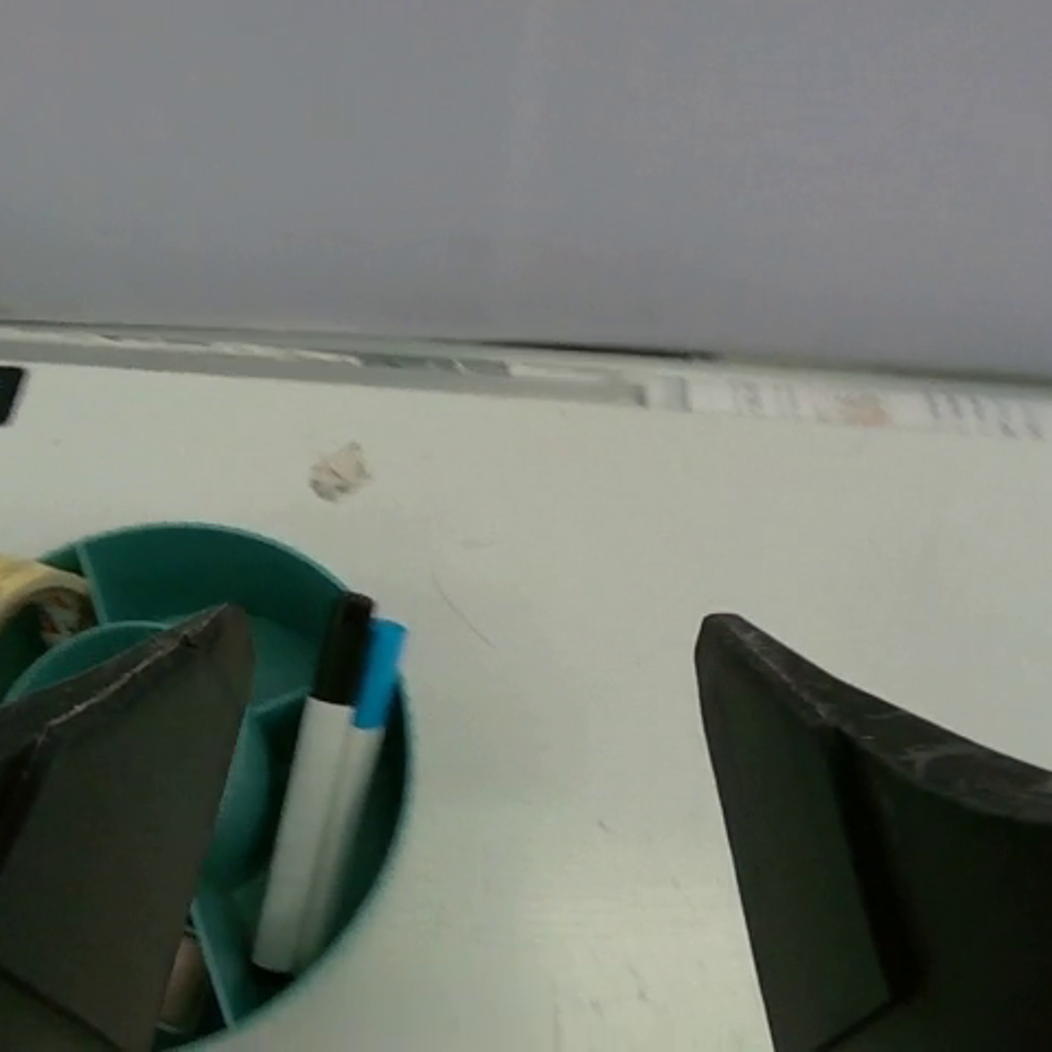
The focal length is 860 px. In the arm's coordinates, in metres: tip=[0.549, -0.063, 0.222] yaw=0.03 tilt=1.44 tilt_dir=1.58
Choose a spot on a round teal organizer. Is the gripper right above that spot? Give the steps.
Round teal organizer: at (154, 575)
Spot straight below the gripper: (428, 860)
Error right in the picture: about -0.097 m
Error up in the picture: about 0.072 m
Picture right, in the arm's axes = (cos(yaw), sin(yaw)) = (cos(0.03), sin(0.03)) = (1.000, 0.030)
Picture up, in the arm's axes = (-sin(yaw), cos(yaw)) = (-0.030, 1.000)
Move = error right * picture right + error up * picture up = -0.097 * (1.000, 0.030) + 0.072 * (-0.030, 1.000) = (-0.099, 0.069) m
Goal = tip + move = (0.549, -0.063) + (-0.099, 0.069) = (0.450, 0.006) m
Length of the move = sqrt((-0.099)^2 + 0.069^2) = 0.121 m
Lined up (within 0.02 m)? 0.121 >= 0.02, so no
